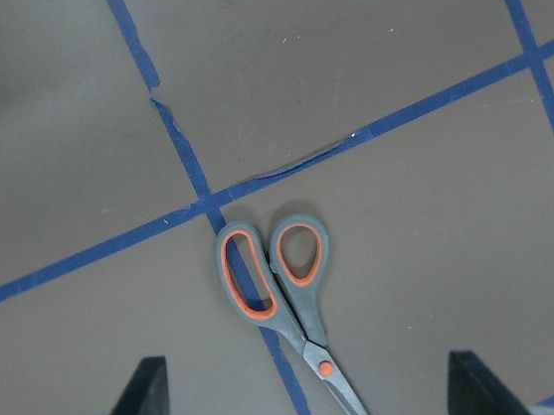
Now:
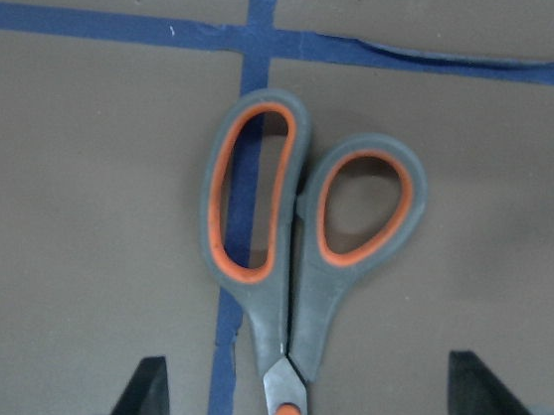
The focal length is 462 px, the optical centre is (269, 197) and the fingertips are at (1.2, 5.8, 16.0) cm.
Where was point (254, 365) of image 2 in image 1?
[295, 353]
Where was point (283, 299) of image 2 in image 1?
[290, 314]
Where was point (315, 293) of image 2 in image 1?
[303, 303]
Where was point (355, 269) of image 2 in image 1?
[315, 281]
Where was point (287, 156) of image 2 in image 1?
[254, 249]
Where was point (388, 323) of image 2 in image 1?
[345, 295]
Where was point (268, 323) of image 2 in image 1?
[290, 330]
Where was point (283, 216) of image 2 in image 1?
[268, 277]
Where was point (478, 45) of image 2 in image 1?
[309, 149]
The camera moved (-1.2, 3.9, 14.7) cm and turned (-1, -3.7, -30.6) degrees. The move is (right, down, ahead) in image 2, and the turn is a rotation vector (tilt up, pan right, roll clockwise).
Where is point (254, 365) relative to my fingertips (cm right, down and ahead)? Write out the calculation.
In image 1: (295, 353)
Lens distortion: small
Without the rotation = (295, 353) rotated by (1, 3.7, 30.6) degrees = (243, 344)
Disparity in y = 344 − 365 = -21 px
Pixels from centre = 344 − 197 = 147 px
Depth = (focal length × move down − pixels from centre × move ahead) ÷ disparity = (462 × 3.9 − 147 × 14.7) ÷ (-21) = (1801.8 − 2160.9) ÷ (-21) = -359.1 ÷ (-21) = 17.1 cm
Right of the camera = (x − centre x) × depth ÷ focal length = (254 − 269) × 17.1 ÷ 462 = -0.6 cm
Down from the camera = (y − centre y) × depth ÷ focal length = (365 − 197) × 17.1 ÷ 462 = 6.2 cm
From the fingertips = (right, down, depth) − fingertips = (-0.6, 6.2, 17.1) − (1.2, 5.8, 16.0) = (-1.8, 0.4, 1.1) cm
Is that point where the fingertips would close? maybe
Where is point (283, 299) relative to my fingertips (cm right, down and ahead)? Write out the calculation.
In image 1: (290, 314)
Lens distortion: small
Without the rotation = (290, 314) rotated by (1, 3.7, 30.6) degrees = (258, 308)
Disparity in x = 258 − 283 = -25 px
Pixels from centre = 258 − 269 = -11 px
Depth = (focal length × move right − pixels from centre × move ahead) ÷ disparity = (462 × (-1.2) − (-11) × 14.7) ÷ (-25) = (-554.4 − (-161.7)) ÷ (-25) = -392.7 ÷ (-25) = 15.7 cm
Right of the camera = (x − centre x) × depth ÷ focal length = (283 − 269) × 15.7 ÷ 462 = 0.5 cm
Down from the camera = (y − centre y) × depth ÷ focal length = (299 − 197) × 15.7 ÷ 462 = 3.5 cm
From the fingertips = (right, down, depth) − fingertips = (0.5, 3.5, 15.7) − (1.2, 5.8, 16.0) = (-0.7, -2.3, -0.3) cm
Is that point where the fingertips would close? no
